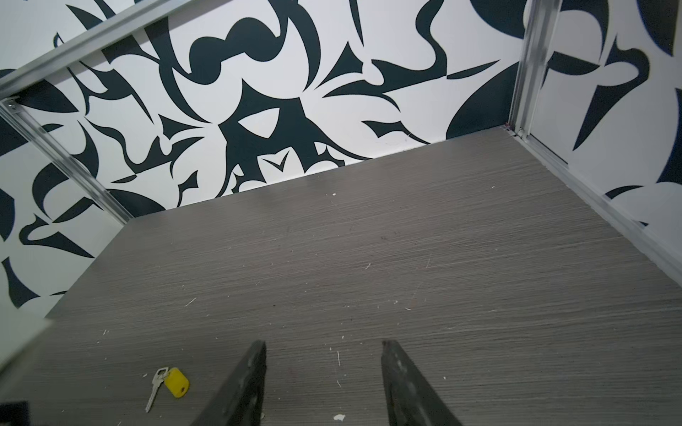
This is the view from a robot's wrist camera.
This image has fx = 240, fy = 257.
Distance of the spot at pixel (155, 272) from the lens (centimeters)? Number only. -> 56.1
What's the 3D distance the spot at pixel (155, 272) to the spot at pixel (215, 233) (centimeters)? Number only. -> 15.3
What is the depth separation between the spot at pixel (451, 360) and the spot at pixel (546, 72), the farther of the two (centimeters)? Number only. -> 20.7
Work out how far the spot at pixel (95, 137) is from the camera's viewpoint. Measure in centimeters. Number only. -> 66.8
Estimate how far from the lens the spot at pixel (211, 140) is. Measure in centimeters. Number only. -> 65.5
